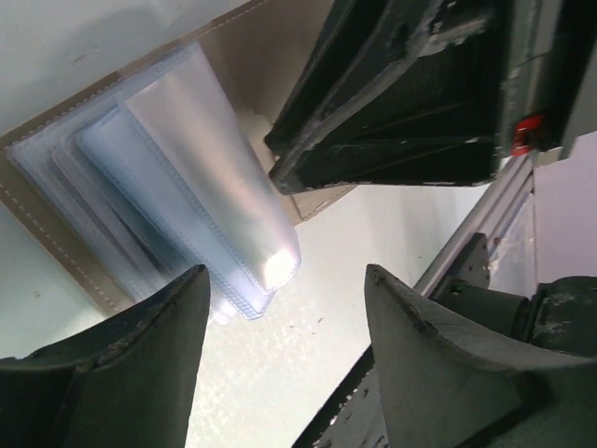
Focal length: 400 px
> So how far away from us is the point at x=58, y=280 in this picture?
137 mm
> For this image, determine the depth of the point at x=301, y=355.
239 mm
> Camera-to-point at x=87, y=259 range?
140 mm
